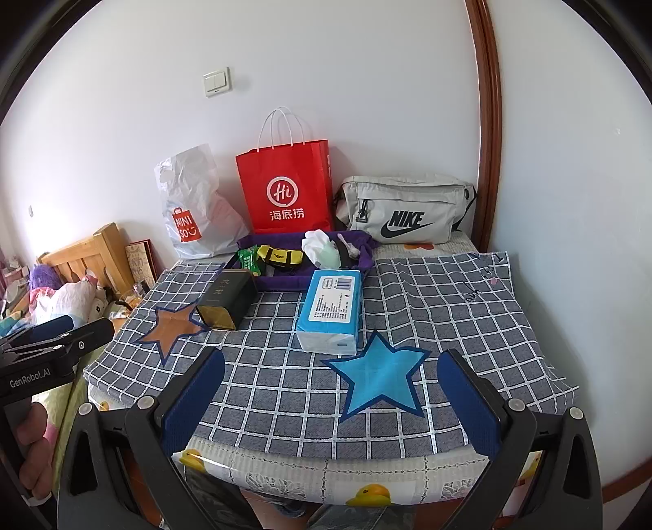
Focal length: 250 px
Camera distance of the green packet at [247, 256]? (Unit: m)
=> 0.610 m
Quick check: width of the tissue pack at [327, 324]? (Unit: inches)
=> 3.6 in
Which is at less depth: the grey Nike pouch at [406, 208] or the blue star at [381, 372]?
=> the blue star
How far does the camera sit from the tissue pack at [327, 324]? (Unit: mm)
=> 370 mm
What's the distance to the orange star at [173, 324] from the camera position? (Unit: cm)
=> 46.4 cm
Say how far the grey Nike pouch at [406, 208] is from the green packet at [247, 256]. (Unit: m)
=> 0.420 m
